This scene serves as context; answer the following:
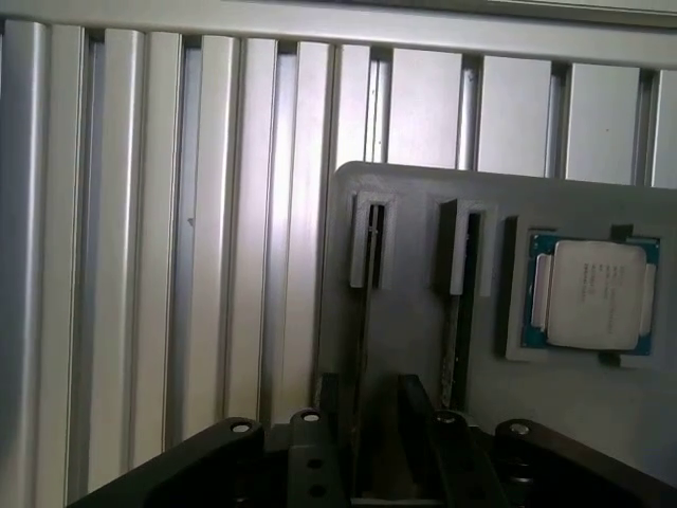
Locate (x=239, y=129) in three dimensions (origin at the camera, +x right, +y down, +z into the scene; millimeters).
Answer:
(-42, -55, 178)

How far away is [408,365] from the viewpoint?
0.17m

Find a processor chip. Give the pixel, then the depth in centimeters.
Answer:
(593, 295), 16.1 centimeters

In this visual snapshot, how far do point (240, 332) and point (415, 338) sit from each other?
0.07 m

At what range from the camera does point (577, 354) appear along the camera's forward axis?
175 mm

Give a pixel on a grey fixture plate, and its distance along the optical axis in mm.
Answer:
(422, 348), 173 mm

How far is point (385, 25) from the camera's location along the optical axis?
17.8cm

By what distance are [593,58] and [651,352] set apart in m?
0.13

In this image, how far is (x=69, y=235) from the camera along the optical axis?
0.17 m

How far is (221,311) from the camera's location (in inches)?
7.03

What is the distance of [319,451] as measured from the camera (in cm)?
9.2

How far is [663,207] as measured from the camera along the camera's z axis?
6.92 inches

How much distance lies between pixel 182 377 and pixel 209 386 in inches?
0.51

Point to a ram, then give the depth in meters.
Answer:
[363, 316], 0.168 meters

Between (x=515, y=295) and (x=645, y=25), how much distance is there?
136 millimetres

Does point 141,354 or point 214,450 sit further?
point 141,354

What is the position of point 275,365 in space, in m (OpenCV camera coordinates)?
(-0.027, 0.047, 0.182)

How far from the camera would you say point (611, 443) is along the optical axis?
0.18 meters

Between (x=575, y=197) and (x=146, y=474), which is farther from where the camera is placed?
(x=575, y=197)
